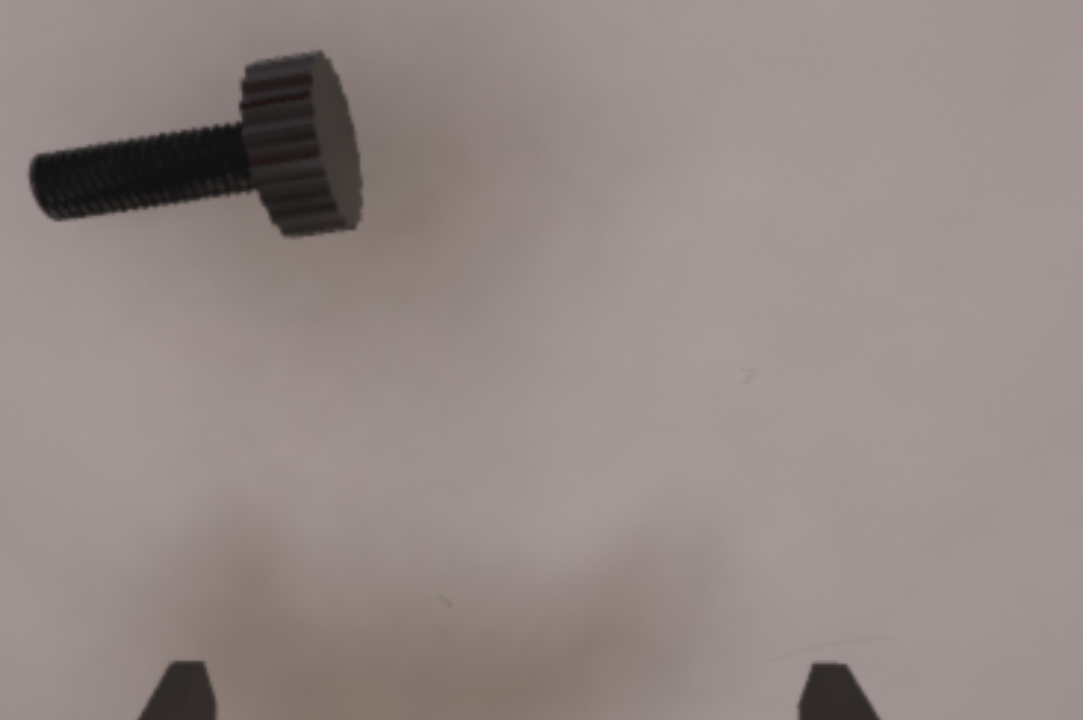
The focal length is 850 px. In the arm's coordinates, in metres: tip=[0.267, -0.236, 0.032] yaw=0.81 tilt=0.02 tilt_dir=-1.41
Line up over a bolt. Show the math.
Bolt: at (278, 137)
Where the gripper would land: (507, 425)
Gap right in the image ≈ -0.030 m
Gap up in the image ≈ 0.062 m
Image right, in the arm's axes = (cos(yaw), sin(yaw)) = (cos(0.81), sin(0.81)) = (0.689, 0.724)
Image up, in the arm's axes = (-sin(yaw), cos(yaw)) = (-0.724, 0.689)
Move = gap right · image right + gap up · image up = -0.030 · (0.689, 0.724) + 0.062 · (-0.724, 0.689) = (-0.066, 0.021) m
Goal = tip + move = (0.267, -0.236) + (-0.066, 0.021) = (0.201, -0.215) m
Length of the move = √((-0.066)² + 0.021²) = 0.069 m
Lined up before the move (within 0.02 m)? 0.069 ≥ 0.02, so no
